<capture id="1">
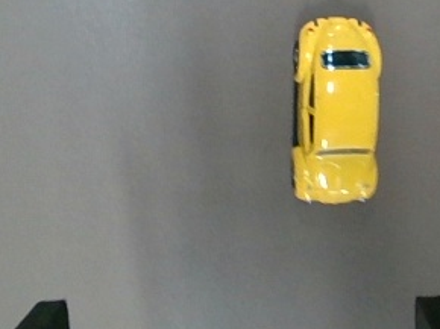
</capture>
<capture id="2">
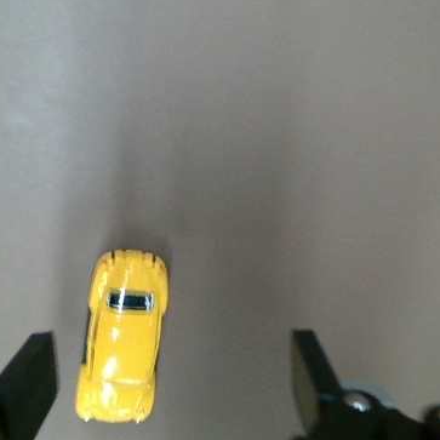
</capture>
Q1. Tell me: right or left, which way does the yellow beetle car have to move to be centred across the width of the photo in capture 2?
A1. right

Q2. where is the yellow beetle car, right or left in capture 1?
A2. right

